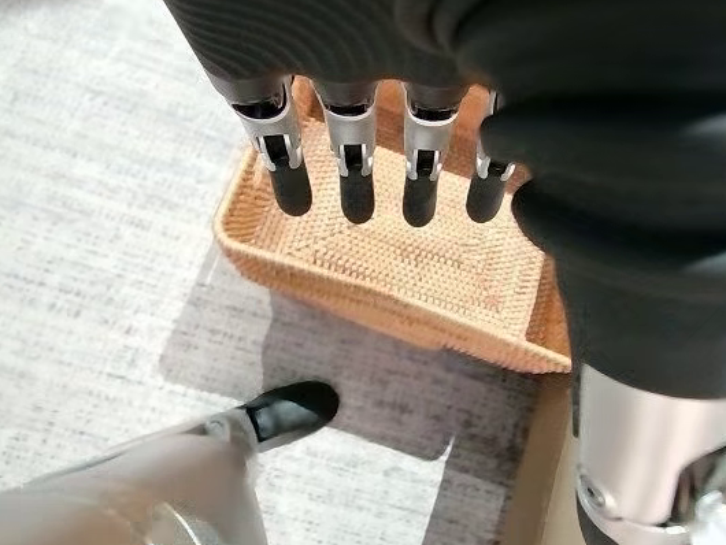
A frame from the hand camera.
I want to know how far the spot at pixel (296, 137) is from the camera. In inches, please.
5.6
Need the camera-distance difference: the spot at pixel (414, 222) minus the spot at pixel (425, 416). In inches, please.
-14.4
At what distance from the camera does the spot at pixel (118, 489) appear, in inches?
4.8
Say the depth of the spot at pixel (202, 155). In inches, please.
25.4
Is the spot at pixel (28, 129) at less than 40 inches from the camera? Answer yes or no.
yes
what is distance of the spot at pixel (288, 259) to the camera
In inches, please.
14.8
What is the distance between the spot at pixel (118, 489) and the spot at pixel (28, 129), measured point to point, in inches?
27.5
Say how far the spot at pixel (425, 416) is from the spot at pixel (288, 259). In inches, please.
12.5
